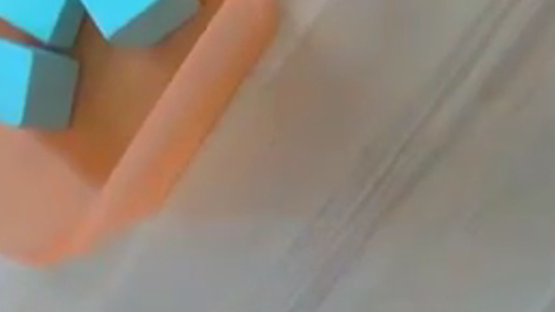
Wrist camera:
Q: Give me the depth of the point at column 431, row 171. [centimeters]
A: It's about 25.6 cm away.
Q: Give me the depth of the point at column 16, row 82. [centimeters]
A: It's about 27.1 cm away.
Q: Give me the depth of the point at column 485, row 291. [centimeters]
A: It's about 25.0 cm away.
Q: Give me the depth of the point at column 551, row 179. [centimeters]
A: It's about 24.3 cm away.
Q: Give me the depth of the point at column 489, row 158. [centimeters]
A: It's about 25.0 cm away.
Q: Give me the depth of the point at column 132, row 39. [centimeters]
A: It's about 26.9 cm away.
